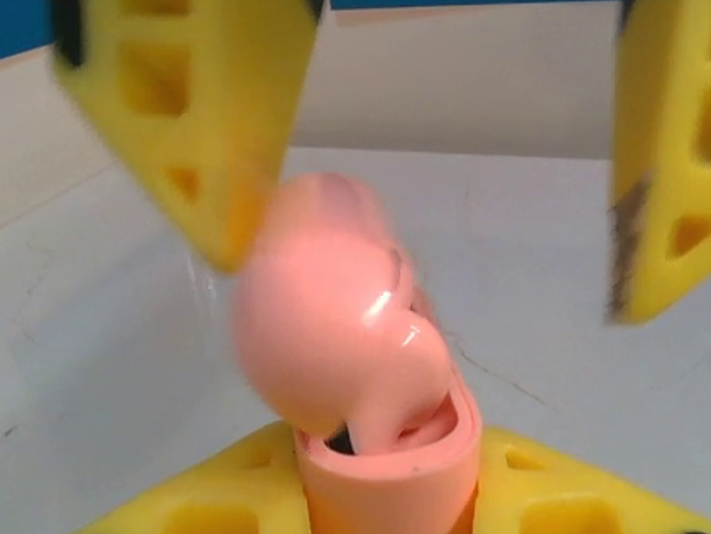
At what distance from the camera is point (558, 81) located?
0.601m

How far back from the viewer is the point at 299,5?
0.398 feet

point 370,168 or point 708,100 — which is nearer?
point 708,100

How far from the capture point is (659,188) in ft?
0.260

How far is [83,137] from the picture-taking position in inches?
27.56

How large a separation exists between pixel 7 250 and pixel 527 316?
414 millimetres

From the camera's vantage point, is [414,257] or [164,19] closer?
[164,19]

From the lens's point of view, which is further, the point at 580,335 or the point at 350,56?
the point at 350,56

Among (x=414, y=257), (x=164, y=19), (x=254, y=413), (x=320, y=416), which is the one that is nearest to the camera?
(x=320, y=416)

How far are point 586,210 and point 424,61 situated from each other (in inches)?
9.75

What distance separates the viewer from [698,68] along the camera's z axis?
7.5cm

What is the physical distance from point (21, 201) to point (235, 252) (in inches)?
24.51

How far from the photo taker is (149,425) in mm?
345

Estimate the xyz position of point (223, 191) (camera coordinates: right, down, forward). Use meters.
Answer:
(-0.019, -0.011, 0.095)

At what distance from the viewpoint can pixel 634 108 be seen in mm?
92

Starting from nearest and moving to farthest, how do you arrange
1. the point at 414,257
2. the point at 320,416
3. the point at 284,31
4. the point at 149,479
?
the point at 320,416 → the point at 284,31 → the point at 149,479 → the point at 414,257

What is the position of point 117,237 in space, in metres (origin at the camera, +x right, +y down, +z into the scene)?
(-0.191, -0.024, 0.542)

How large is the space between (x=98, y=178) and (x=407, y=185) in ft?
1.043

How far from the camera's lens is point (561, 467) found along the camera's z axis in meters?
0.075

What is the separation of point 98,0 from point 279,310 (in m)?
0.054

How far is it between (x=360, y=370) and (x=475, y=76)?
60.7 cm

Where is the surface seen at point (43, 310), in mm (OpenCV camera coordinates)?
(-210, 28, 457)

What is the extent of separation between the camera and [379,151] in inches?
25.34
